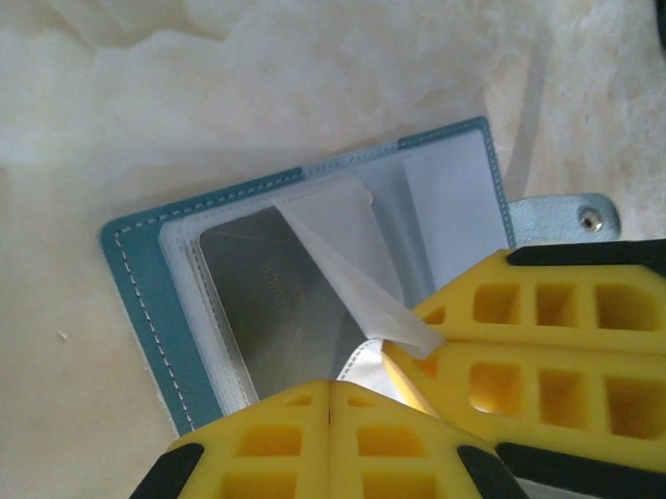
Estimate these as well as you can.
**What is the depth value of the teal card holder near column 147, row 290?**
96mm

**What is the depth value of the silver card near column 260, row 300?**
106mm

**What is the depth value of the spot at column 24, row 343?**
84mm

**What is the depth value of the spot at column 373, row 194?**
133mm

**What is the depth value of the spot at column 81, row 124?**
92mm

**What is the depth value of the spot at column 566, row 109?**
243mm

